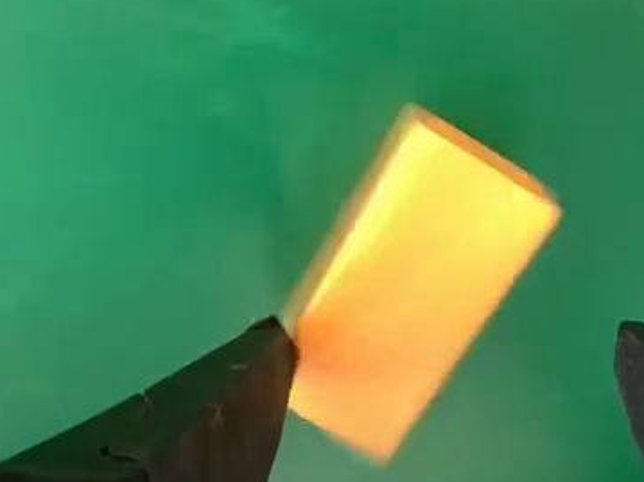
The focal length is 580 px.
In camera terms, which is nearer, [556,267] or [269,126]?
[269,126]

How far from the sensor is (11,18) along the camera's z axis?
4.31 inches

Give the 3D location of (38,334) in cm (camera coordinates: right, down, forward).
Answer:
(-6.2, 2.1, 13.7)

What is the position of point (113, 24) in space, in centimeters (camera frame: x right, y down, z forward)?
(-3.7, -3.9, 11.0)

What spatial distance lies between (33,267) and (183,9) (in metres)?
0.063

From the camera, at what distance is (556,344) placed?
15.2cm

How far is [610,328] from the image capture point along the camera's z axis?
0.151 metres

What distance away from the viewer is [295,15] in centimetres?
11.1

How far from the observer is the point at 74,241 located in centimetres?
12.8

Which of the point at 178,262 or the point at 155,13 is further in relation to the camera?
the point at 178,262

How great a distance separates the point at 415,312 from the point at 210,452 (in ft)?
0.152

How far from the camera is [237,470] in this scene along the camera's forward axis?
83 millimetres

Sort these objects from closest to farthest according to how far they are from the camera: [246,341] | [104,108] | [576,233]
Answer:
[246,341], [104,108], [576,233]

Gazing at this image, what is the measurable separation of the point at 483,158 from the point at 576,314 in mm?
73

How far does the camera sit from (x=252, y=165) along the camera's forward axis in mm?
123

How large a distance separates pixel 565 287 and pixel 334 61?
8.2cm

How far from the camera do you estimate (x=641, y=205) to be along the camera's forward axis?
135 millimetres

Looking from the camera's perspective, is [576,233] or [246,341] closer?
[246,341]

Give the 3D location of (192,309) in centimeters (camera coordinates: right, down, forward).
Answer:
(-2.9, 1.6, 13.8)

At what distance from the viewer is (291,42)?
0.372 feet

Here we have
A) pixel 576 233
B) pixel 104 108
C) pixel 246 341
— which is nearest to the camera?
pixel 246 341

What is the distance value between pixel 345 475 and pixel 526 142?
10.5 cm
